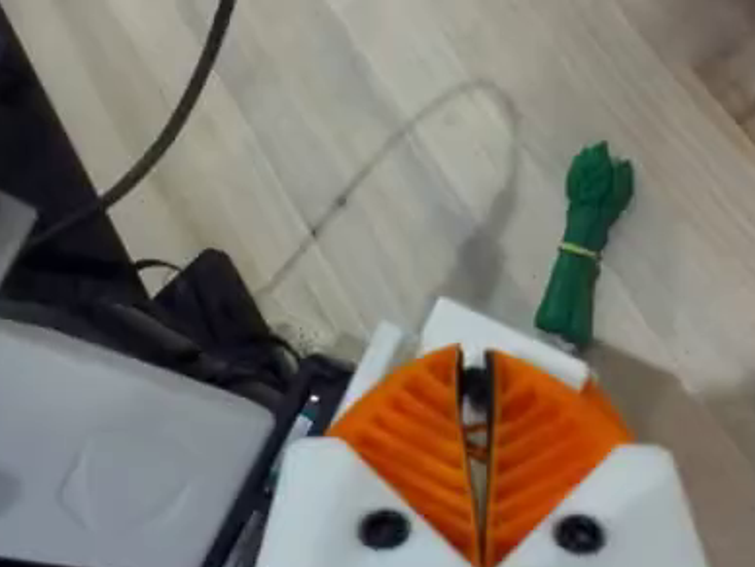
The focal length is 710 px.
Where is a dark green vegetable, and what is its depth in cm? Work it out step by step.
Position in the image: (582, 240)
Opposite edges: (557, 336), (609, 150)
Apparent span = sqrt((609 - 557)^2 + (336 - 150)^2) = 193 px
True span: about 9.6 cm
Depth = focal length * true span / apparent span = 710 * 9.6 / 193 = 35.3 cm
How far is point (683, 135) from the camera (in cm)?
36.6
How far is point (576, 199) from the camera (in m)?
0.358
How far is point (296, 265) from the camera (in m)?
0.450
